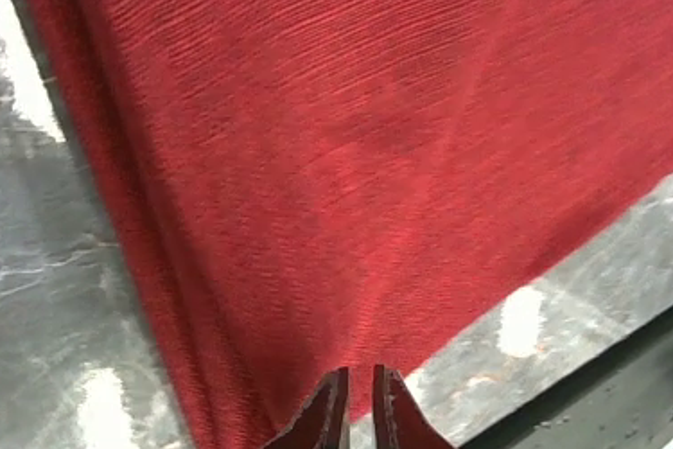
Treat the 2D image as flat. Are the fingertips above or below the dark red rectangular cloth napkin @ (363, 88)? below
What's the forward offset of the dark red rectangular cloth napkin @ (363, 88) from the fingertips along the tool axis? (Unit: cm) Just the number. 5.6
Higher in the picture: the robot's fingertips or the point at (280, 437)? the robot's fingertips
